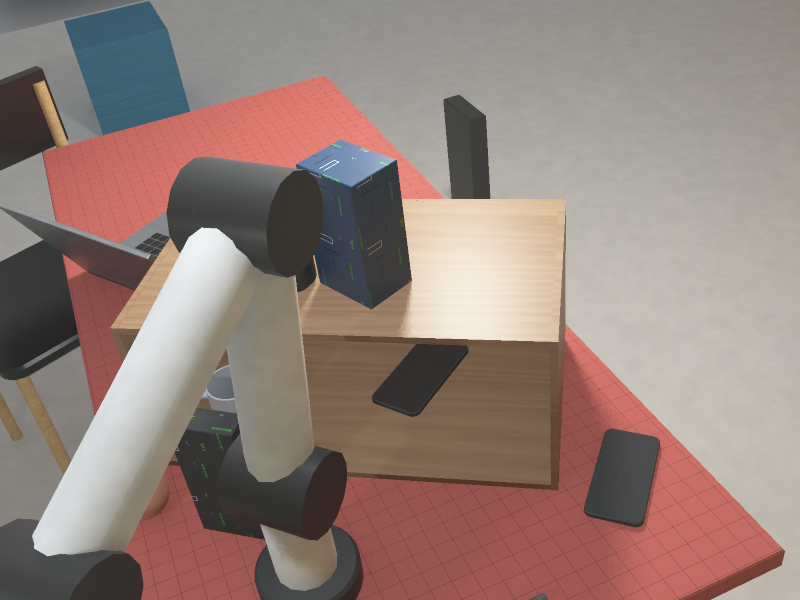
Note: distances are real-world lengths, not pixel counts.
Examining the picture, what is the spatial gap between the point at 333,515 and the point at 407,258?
302 millimetres

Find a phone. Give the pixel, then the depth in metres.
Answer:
[419, 377], 1.233 metres

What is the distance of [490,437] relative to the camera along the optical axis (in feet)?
3.741

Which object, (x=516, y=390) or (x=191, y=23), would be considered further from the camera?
(x=191, y=23)

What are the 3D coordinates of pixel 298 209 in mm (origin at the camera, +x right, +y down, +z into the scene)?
(-85, -76, 737)

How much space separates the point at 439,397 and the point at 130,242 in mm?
723

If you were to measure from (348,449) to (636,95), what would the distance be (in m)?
2.640

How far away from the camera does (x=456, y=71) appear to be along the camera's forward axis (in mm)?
3760

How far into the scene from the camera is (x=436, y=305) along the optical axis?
99.9 centimetres

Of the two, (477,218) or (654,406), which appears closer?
(477,218)

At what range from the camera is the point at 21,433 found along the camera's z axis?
7.374ft

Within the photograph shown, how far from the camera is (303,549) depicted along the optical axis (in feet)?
3.010

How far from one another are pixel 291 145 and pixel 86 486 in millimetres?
1295

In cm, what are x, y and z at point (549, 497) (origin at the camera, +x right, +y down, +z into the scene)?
(18.1, 23.9, 106.5)

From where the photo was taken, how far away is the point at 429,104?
3.533 metres

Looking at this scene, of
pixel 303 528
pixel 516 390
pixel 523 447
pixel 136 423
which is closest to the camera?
pixel 136 423

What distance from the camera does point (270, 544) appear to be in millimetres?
924

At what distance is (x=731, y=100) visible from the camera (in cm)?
327.7
